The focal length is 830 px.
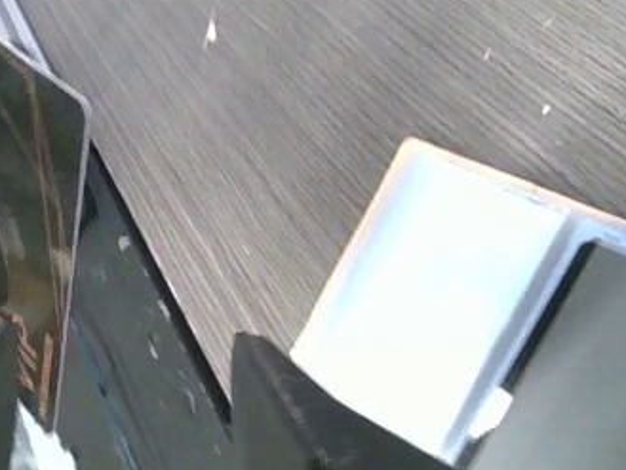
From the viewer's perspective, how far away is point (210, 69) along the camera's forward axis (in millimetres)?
428

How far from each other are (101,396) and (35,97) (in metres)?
0.297

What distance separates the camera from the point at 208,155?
1.352 feet

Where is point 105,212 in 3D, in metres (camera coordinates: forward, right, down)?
(0.457, -0.118, -0.013)

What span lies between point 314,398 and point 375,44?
274 mm

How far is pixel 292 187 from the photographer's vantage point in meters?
0.371

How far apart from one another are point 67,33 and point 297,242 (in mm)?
278

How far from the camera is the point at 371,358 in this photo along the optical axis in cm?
30.9

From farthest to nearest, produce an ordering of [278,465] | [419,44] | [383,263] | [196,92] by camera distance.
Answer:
[196,92] > [419,44] > [383,263] > [278,465]

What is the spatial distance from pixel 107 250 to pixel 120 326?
4.9 cm

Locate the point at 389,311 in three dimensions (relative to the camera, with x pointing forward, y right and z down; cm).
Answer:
(30.8, 2.5, 2.7)

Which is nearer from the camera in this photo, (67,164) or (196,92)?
(67,164)

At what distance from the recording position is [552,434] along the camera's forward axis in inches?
10.32

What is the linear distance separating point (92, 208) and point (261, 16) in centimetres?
14.7

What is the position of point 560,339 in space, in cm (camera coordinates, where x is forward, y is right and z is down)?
(26.9, 7.2, 3.2)

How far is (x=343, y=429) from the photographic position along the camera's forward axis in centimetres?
9.7

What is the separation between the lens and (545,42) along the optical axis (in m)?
0.310

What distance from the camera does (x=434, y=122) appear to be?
13.02 inches

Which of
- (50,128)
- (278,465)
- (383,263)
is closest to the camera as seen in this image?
(278,465)

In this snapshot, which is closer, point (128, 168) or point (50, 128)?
point (50, 128)

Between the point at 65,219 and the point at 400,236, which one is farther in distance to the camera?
the point at 400,236

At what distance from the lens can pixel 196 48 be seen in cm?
44.1

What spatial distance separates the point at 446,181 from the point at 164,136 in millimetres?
185
